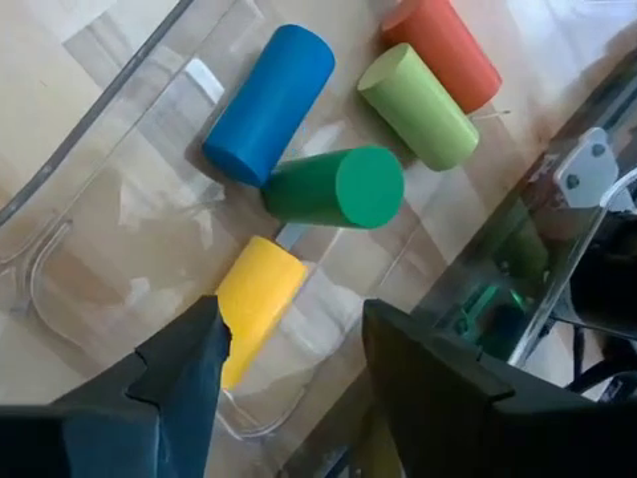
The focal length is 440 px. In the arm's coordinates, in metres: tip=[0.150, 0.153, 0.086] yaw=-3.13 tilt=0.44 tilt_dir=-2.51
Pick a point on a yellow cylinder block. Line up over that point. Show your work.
Yellow cylinder block: pixel (259, 286)
Where the gripper would land: (205, 260)
Offset right in the picture ≈ 0.016 m
Offset up in the picture ≈ -0.008 m
Picture right, in the arm's axes = (cos(yaw), sin(yaw)) = (cos(-3.13), sin(-3.13)) = (-1.000, -0.012)
Picture up, in the arm's axes = (-sin(yaw), cos(yaw)) = (0.012, -1.000)
Move = offset right × picture right + offset up × picture up = 0.016 × (-1.000, -0.012) + (-0.008) × (0.012, -1.000) = (-0.016, 0.008) m
New position = tip + move = (0.150, 0.153) + (-0.016, 0.008) = (0.134, 0.161) m
Distance to move = √((-0.016)² + 0.008²) = 0.018 m
Lined up to begin with (within 0.02 m)? 0.018 < 0.02, so yes
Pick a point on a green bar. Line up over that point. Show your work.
Green bar: pixel (336, 187)
Where the gripper would land: (205, 260)
Offset right in the picture ≈ 0.029 m
Offset up in the picture ≈ 0.032 m
Picture right, in the arm's axes = (cos(yaw), sin(yaw)) = (cos(-3.13), sin(-3.13)) = (-1.000, -0.012)
Picture up, in the arm's axes = (-sin(yaw), cos(yaw)) = (0.012, -1.000)
Move = offset right × picture right + offset up × picture up = 0.029 × (-1.000, -0.012) + 0.032 × (0.012, -1.000) = (-0.029, -0.032) m
New position = tip + move = (0.150, 0.153) + (-0.029, -0.032) = (0.121, 0.121) m
Distance to move = √((-0.029)² + (-0.032)²) = 0.043 m
Lined up to begin with (within 0.02 m)? 0.043 ≥ 0.02, so no
